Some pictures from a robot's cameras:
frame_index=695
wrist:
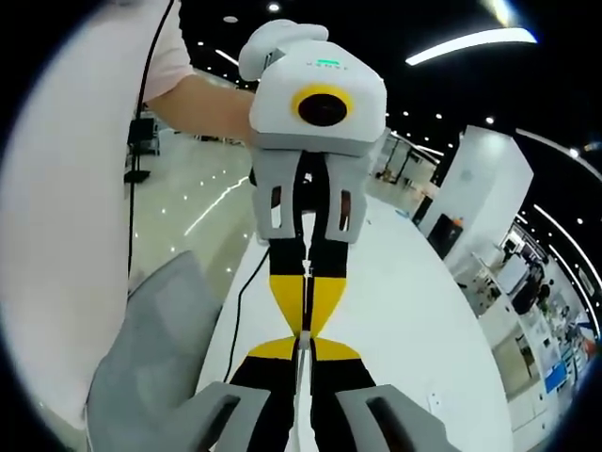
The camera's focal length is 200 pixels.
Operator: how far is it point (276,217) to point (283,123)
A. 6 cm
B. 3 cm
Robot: A
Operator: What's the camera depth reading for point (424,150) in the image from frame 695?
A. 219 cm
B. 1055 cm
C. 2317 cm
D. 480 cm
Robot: D
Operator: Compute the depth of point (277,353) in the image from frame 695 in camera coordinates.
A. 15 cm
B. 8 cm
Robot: B
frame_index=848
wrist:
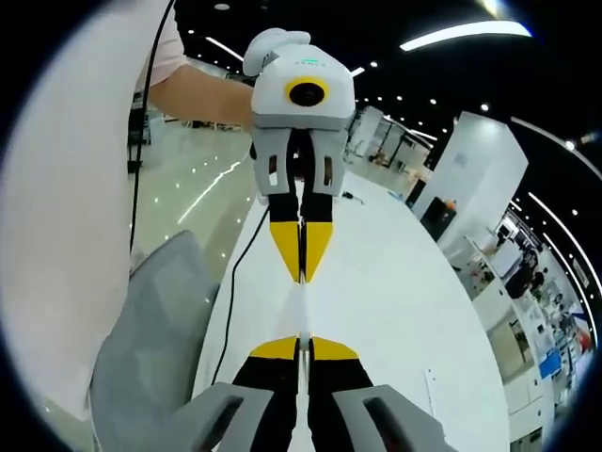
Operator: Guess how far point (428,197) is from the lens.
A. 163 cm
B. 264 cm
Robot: B
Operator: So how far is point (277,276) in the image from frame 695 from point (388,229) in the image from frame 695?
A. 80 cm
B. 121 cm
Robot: B
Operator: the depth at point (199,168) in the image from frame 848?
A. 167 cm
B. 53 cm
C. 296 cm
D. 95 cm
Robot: C
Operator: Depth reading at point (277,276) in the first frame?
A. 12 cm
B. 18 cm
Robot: A
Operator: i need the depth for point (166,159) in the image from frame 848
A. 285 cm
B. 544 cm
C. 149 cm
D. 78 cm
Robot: A
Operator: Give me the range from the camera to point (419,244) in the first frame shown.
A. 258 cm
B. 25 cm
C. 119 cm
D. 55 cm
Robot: C
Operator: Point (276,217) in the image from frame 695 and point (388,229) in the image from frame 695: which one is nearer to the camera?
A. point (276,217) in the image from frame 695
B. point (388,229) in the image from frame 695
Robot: A
